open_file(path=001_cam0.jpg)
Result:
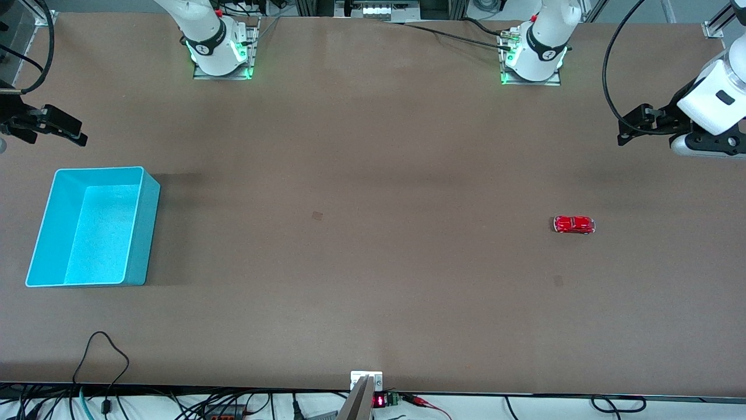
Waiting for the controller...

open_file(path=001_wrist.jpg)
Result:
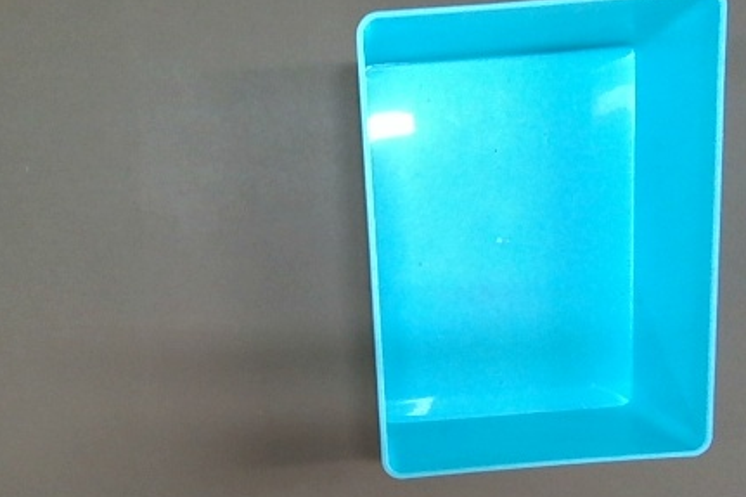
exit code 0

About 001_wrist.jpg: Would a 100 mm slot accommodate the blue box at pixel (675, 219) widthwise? no
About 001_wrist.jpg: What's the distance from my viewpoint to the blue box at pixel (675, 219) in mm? 500 mm
